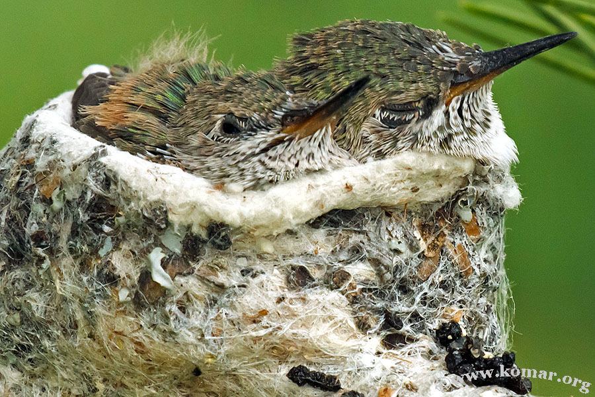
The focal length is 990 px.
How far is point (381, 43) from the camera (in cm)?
8.6
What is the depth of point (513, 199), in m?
0.092
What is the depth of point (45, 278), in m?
0.085
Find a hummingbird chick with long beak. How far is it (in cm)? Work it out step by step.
Location: (409, 87)
Endpoints: (279, 63), (496, 108)
Span in the image = sqrt((496 - 279)**2 + (108 - 63)**2) = 222 px
Actual span ~ 1.9 cm
Depth = focal length * actual span / span in the image = 990 * 1.9 / 222 = 8.5 cm
